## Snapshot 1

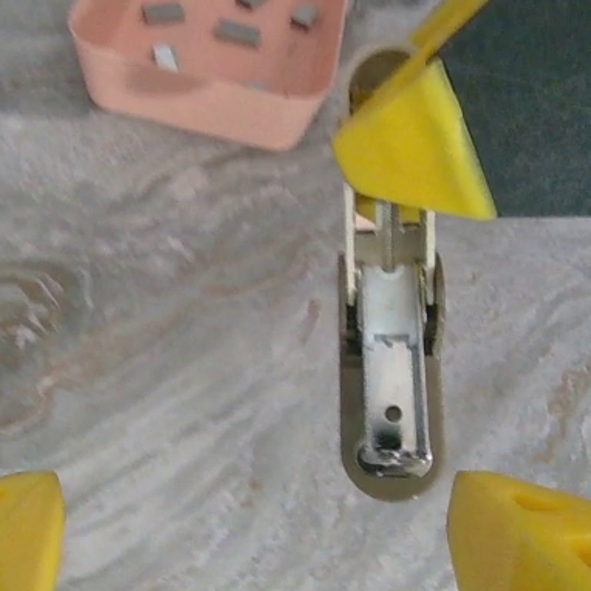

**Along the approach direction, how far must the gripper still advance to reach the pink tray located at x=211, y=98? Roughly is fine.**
230 mm

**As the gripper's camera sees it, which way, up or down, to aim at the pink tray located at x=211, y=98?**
up

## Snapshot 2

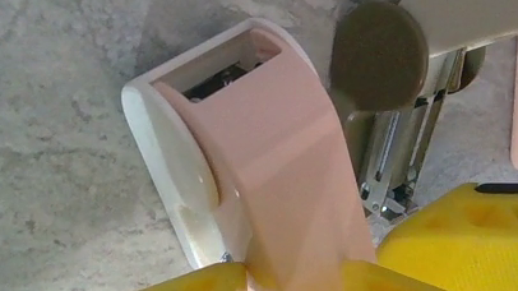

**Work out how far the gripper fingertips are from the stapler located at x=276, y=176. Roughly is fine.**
29 mm

